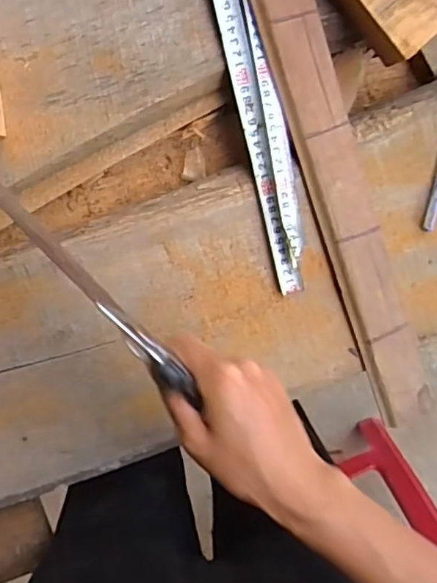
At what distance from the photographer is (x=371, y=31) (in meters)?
0.47

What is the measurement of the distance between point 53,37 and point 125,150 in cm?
11.4

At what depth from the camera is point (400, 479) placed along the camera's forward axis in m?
1.16

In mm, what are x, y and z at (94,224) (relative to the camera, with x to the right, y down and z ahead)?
(-111, -60, 501)

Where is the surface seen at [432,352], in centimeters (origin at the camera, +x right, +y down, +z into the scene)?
(45.1, 12.1, 132.5)

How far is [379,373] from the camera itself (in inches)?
22.63

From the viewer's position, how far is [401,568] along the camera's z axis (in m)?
0.36

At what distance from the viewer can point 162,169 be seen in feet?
1.74

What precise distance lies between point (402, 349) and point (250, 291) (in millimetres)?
156

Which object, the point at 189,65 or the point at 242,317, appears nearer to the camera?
the point at 189,65

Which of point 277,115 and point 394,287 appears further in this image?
point 394,287

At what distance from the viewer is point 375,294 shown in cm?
55.0

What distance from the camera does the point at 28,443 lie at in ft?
1.75

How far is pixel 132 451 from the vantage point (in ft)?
1.81

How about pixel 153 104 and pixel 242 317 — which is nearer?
pixel 153 104

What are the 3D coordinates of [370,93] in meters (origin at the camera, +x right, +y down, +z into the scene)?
(0.145, -0.191, 0.552)

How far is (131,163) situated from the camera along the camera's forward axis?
20.64 inches

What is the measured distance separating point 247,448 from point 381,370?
0.24 metres

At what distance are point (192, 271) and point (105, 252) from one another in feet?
0.26

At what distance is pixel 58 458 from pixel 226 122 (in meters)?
0.35

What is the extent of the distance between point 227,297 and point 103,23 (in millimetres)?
263
